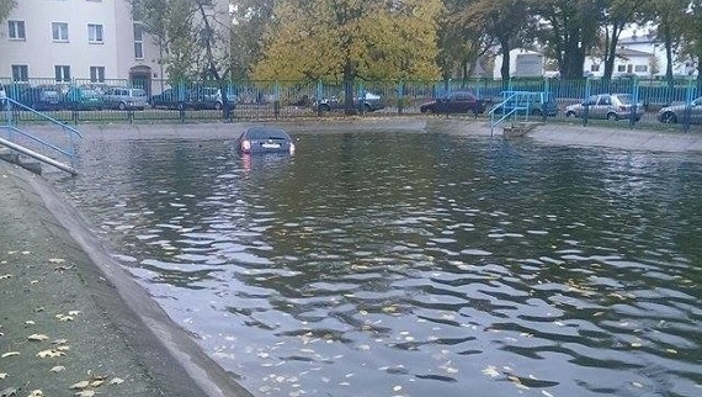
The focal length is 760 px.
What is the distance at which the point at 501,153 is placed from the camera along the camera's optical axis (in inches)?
1286

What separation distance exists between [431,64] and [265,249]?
1627 inches

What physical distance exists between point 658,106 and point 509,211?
30.5 m

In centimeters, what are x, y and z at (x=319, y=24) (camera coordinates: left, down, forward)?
(205, -1121, 4909)

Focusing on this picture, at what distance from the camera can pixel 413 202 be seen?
18910 millimetres

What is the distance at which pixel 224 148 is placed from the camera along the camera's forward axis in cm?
3452

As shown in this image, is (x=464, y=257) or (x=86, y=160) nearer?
(x=464, y=257)

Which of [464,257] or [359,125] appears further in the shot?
[359,125]

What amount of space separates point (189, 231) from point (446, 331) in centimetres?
755

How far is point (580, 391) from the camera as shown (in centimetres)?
750

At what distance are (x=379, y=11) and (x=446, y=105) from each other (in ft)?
30.7

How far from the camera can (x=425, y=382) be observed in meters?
7.61

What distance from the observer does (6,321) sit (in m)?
7.58

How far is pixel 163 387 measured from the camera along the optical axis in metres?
5.98

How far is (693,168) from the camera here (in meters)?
27.2

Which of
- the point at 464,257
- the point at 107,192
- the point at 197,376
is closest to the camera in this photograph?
the point at 197,376

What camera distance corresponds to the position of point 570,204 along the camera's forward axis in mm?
18725

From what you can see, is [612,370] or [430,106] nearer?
[612,370]

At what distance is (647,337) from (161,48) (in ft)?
175

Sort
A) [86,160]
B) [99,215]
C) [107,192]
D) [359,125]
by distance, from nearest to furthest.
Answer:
[99,215], [107,192], [86,160], [359,125]

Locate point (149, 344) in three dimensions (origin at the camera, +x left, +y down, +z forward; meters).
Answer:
(1.97, 1.43, 7.26)

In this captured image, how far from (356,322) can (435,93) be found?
49799 millimetres

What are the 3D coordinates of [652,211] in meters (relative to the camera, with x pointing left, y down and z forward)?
(-6.84, 0.30, 17.68)
